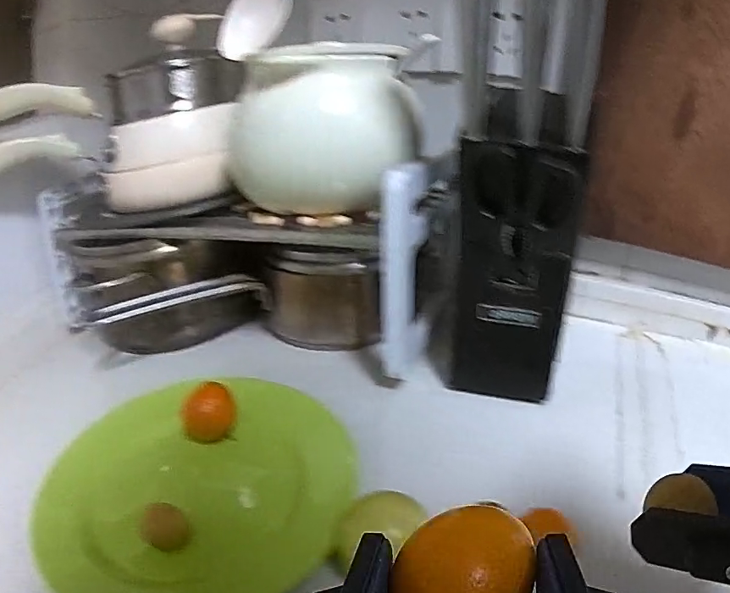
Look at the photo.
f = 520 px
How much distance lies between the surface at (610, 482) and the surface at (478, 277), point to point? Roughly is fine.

170 millimeters

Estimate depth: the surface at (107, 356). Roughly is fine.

488 millimeters

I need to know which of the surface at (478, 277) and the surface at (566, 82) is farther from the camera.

the surface at (478, 277)

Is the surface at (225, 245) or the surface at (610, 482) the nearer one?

the surface at (610, 482)

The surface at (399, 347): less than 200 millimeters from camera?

no

